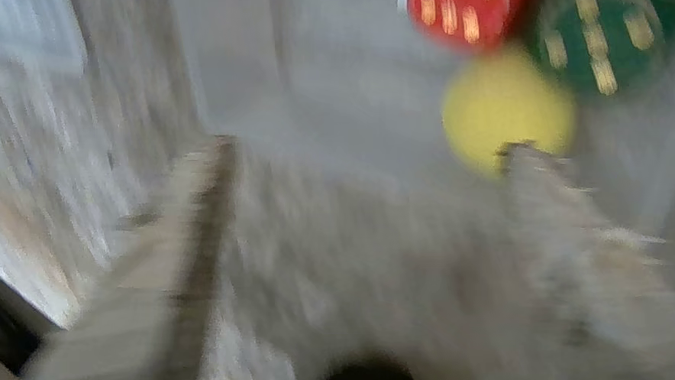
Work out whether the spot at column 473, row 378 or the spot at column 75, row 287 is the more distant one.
It's the spot at column 75, row 287.
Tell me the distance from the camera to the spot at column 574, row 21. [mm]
Close to 193 millimeters.
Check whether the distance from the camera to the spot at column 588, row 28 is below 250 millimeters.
yes
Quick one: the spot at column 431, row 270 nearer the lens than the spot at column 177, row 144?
yes
